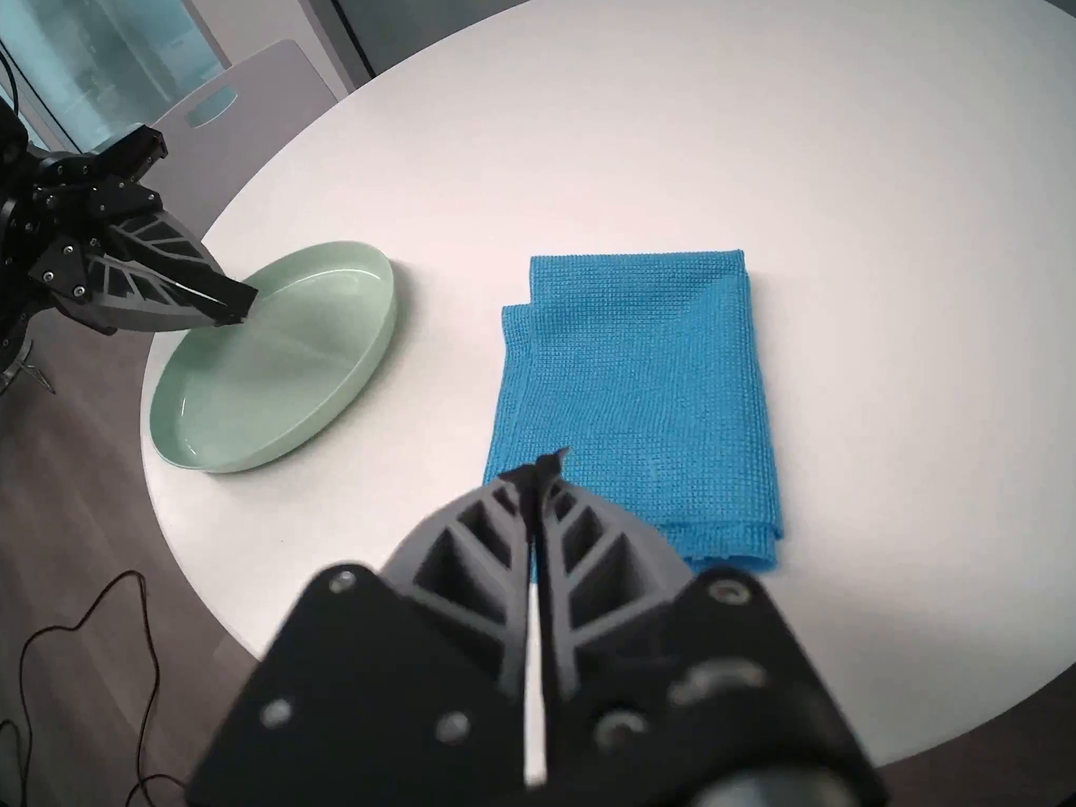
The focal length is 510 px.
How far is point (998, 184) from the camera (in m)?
0.241
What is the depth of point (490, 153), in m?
0.432
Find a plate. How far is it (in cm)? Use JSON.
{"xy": [296, 363], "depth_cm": 32.7}
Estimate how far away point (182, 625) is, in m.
1.083
